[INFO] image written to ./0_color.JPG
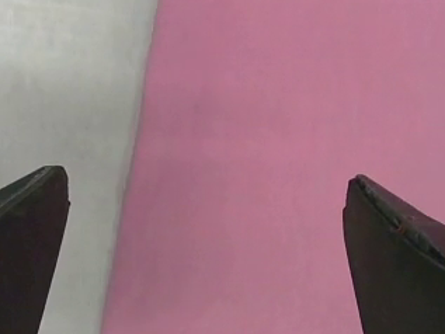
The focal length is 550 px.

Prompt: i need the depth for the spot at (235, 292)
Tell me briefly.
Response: Maybe 12 inches.

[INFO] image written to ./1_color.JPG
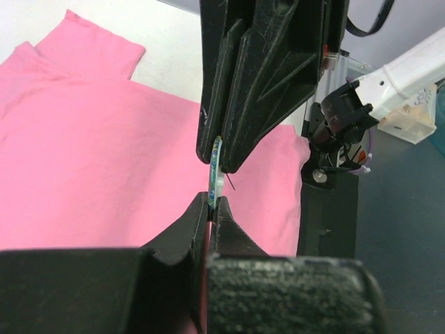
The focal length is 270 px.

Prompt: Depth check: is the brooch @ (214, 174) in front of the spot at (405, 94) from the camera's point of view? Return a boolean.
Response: true

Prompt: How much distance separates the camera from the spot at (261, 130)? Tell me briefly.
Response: Around 6 inches.

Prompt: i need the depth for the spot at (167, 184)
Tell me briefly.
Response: Somewhere near 18 inches.

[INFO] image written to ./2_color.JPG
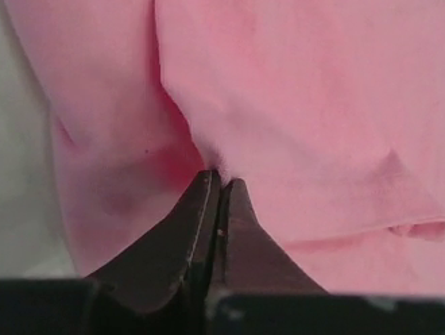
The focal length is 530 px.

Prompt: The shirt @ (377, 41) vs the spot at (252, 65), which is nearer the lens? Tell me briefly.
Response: Should be the spot at (252, 65).

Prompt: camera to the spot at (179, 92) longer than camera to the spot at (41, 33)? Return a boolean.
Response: true

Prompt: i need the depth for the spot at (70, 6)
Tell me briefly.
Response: Maybe 6 inches.

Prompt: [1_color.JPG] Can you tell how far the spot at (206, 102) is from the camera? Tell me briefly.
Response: Somewhere near 6 inches.

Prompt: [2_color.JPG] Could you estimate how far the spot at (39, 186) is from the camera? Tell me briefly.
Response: Roughly 6 inches.

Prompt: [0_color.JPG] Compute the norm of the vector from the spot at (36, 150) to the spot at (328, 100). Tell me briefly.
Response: About 6 inches, straight-line.

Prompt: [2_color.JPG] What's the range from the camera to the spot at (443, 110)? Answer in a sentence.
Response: The spot at (443, 110) sits about 11 inches away.

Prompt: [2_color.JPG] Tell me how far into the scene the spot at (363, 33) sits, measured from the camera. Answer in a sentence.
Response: I'd say 9 inches.

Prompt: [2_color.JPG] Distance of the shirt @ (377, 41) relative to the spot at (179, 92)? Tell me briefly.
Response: About 4 inches, straight-line.

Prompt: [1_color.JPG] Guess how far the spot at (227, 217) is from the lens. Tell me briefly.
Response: 4 inches from the camera.

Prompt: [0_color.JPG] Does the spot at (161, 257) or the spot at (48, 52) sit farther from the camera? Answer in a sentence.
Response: The farther one is the spot at (161, 257).

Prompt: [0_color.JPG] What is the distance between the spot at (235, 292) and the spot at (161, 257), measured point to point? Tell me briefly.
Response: 2 inches or so.

